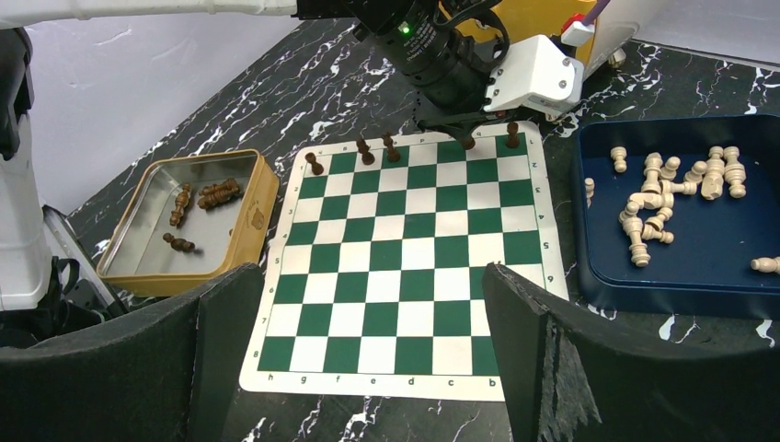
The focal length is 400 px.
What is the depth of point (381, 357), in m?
0.392
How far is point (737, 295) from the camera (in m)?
0.306
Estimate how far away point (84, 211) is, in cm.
63.2
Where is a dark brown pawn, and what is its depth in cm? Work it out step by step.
Pixel: (179, 244)
Edge pixels: (163, 238), (192, 250)
Size in pixels = sqrt((192 - 163)^2 + (250 - 238)^2) = 31 px
Real size ≈ 3.9 cm
Distance from the camera = focal length * real size / size in pixels = 400 * 3.9 / 31 = 50.3 cm
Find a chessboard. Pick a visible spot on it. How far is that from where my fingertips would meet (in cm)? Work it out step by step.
Where the fingertips would meet: at (369, 272), depth ≈ 14.9 cm
Chessboard: at (394, 230), depth ≈ 46.9 cm
Forward = object depth - fingertip depth = 46.9 - 14.9 = 32.0 cm
Right of the fingertips ≈ 1.2 cm
Down from the fingertips ≈ -1.1 cm
Total distance = sqrt(forward^2 + right^2 + down^2) = sqrt(32.0^2 + 1.2^2 + (-1.1)^2) = 32.0 cm
